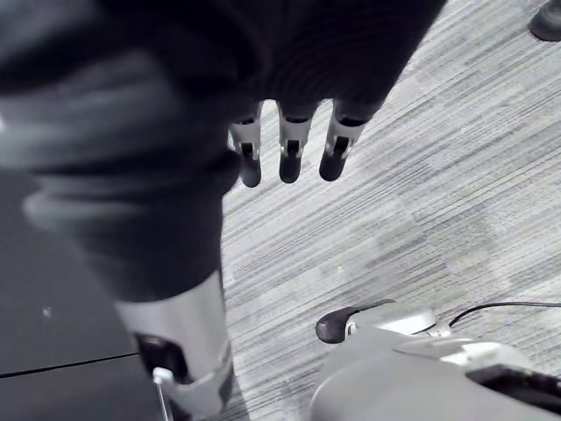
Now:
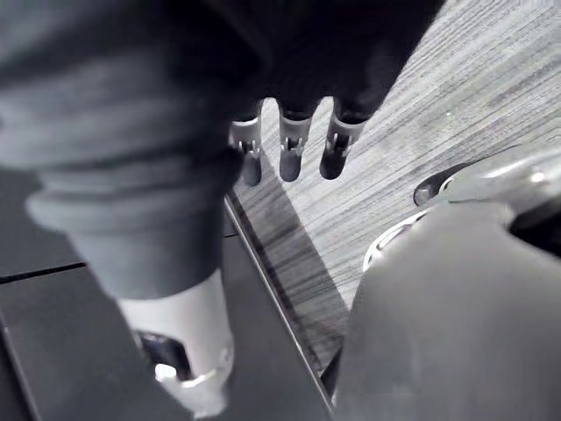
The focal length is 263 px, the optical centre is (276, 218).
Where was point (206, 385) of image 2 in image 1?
on the gripper
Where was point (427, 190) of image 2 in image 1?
[325, 326]
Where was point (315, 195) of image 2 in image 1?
[238, 314]
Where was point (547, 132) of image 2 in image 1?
[405, 291]
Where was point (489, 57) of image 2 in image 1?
[365, 232]
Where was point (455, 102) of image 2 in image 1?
[344, 258]
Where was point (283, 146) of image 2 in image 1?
on the gripper
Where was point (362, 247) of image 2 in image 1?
[273, 372]
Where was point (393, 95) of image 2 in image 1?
[303, 244]
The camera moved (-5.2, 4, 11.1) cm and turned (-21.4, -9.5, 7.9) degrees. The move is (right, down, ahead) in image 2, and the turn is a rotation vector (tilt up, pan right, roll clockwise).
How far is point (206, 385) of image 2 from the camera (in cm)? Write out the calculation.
In image 1: it moves with the camera, so can't triangulate
Depth by eye: about 6.9 cm
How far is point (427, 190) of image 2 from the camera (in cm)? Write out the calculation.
In image 1: (325, 326)
Lens distortion: small
Corrected for the turn = (325, 326) rotated by (21.4, 9.5, -7.9) degrees = (375, 214)
Disparity in x = 375 - 427 = -52 px
Pixels from centre = 375 - 276 = 99 px
Depth = (focal length * move right - pixels from centre * move ahead) / disparity = (263 * (-5.2) - 99 * 11.1) / (-52) = (-1367.6 - 1098.9) / (-52) = -2466.5 / (-52) = 47.4 cm
